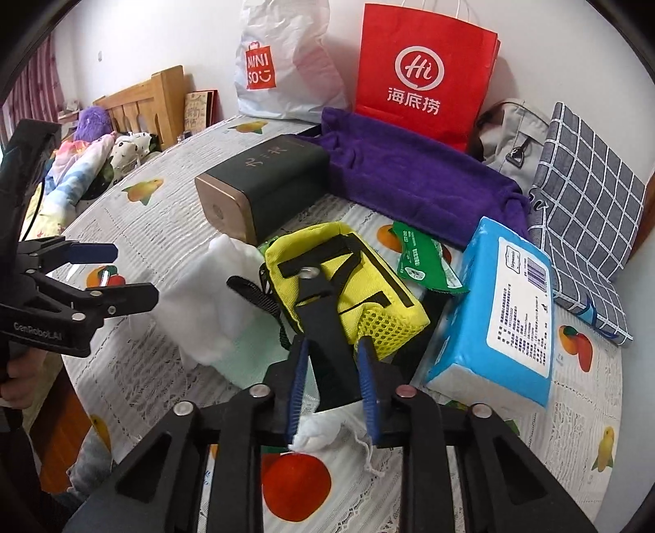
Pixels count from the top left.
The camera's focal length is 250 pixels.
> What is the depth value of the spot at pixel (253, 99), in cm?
The spot at pixel (253, 99) sits about 41 cm away.
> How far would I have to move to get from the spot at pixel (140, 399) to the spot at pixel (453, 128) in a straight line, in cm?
54 cm or so.
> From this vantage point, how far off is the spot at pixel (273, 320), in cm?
The depth is 16 cm.
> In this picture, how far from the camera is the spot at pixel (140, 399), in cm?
About 14 cm.
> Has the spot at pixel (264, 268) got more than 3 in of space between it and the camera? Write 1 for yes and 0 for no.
1
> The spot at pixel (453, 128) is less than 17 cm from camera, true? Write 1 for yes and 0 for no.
0
